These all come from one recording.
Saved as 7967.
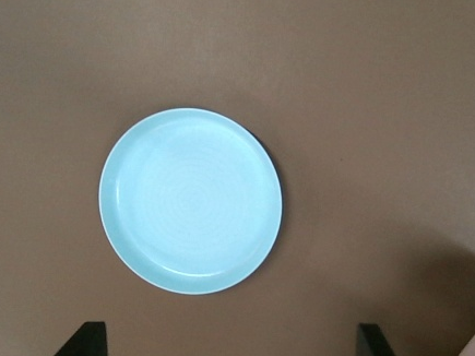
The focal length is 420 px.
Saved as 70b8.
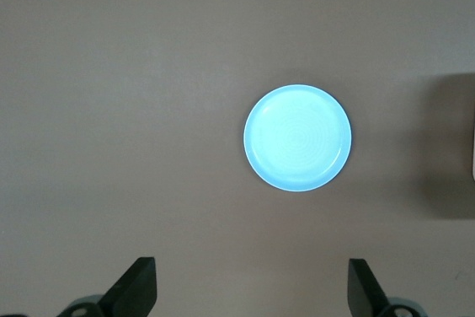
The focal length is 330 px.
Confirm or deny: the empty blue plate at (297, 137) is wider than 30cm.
Nope
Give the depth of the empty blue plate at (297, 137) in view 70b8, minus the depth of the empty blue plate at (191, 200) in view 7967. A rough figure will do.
15cm
